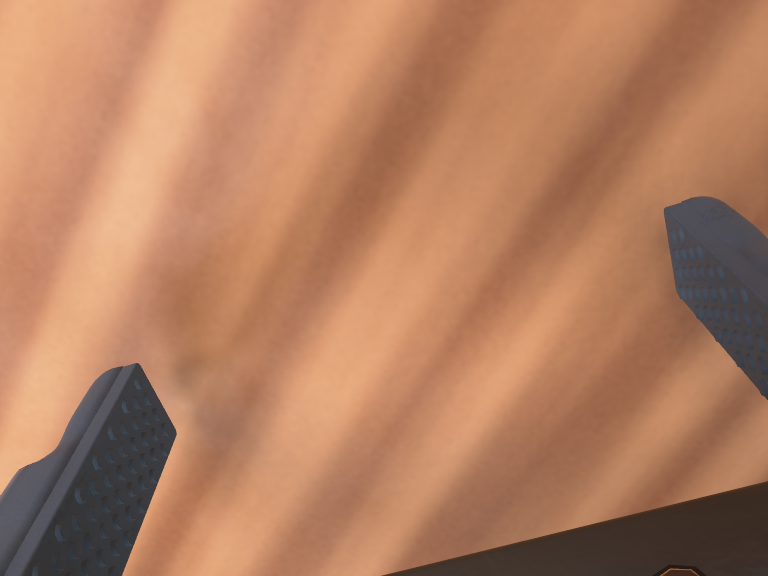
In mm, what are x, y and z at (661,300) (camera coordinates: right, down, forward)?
(63, 3, 165)

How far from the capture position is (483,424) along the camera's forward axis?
17.9 centimetres

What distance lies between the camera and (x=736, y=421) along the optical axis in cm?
17.7

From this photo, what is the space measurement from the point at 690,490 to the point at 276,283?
0.12 meters

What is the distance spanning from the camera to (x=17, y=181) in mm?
160

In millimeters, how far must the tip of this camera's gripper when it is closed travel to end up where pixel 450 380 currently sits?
29

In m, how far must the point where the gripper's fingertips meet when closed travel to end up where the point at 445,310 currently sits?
0.02

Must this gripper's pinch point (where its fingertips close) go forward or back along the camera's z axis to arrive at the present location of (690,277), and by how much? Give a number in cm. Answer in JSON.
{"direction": "back", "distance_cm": 1.8}

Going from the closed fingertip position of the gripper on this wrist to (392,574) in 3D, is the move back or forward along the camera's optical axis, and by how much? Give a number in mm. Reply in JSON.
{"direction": "back", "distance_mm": 87}

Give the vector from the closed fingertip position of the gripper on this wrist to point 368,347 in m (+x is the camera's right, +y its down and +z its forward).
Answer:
(-0.008, 0.006, 0.020)

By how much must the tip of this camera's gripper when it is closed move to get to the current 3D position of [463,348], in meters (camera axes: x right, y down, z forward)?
(0.015, 0.006, 0.019)

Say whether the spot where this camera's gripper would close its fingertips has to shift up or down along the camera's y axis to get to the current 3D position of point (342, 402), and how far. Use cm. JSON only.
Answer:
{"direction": "down", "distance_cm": 2.0}

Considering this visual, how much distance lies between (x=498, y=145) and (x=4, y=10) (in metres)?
0.10

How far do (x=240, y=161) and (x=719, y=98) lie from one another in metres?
0.10

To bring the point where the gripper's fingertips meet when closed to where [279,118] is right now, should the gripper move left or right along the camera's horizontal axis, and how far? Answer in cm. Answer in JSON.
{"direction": "left", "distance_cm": 2.6}

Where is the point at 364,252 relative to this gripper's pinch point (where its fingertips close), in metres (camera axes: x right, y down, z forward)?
(-0.008, -0.016, 0.011)

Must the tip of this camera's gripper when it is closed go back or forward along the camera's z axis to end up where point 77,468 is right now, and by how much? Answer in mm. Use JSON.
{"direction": "back", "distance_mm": 29}

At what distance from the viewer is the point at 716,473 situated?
183 millimetres

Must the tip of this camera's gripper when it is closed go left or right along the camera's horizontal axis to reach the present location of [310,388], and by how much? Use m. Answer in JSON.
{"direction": "left", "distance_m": 0.022}

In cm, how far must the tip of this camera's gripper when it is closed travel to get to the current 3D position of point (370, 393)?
3.1
